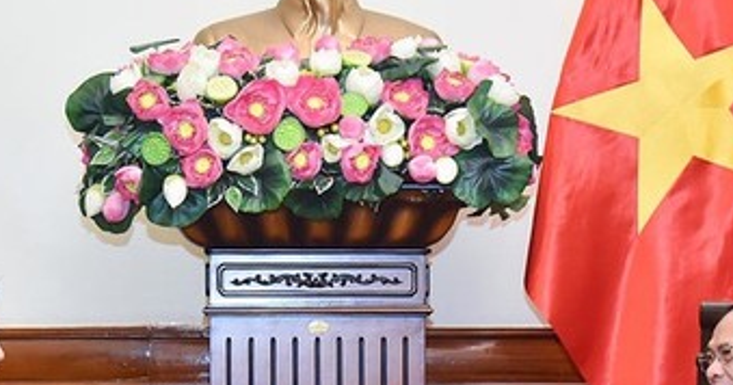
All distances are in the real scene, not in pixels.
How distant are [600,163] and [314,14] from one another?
0.75m

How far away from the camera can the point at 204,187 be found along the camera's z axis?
3463mm

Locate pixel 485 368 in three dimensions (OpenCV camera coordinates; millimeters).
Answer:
(294, 436, 4920)

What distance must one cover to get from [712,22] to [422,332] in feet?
4.08

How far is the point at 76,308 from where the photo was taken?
503 cm

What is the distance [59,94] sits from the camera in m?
5.04

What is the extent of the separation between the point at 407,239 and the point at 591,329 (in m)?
0.98

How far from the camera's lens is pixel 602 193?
448 cm

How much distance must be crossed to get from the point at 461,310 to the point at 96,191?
1.75m

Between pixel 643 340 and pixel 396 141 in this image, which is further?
pixel 643 340

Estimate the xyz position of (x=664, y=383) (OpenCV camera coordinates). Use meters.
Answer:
(0.67, 0.43, 4.45)

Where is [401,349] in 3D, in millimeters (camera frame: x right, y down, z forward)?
(65, 293, 3722)

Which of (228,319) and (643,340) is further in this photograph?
(643,340)

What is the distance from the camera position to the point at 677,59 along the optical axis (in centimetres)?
450

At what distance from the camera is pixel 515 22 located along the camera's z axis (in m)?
5.15

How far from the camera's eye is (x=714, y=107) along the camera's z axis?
14.7 ft

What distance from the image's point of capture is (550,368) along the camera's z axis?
4.92 metres

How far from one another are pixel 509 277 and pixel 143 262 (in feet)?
3.07

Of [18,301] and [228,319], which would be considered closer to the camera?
[228,319]

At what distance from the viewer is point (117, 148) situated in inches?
140

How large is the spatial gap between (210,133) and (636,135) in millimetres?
1340
